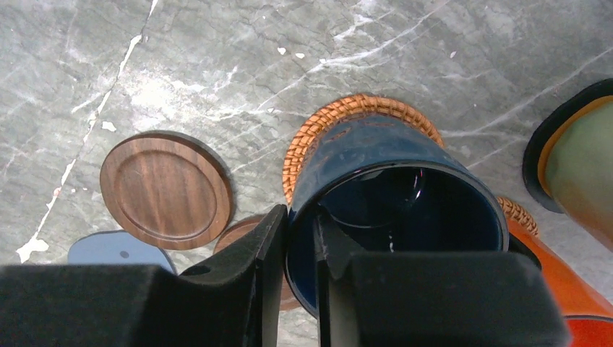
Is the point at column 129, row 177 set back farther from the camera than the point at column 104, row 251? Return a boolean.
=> false
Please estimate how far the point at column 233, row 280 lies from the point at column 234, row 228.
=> about 16.7 centimetres
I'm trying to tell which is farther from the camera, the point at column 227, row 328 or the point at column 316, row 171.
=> the point at column 316, row 171
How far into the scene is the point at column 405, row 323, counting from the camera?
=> about 3.0 centimetres
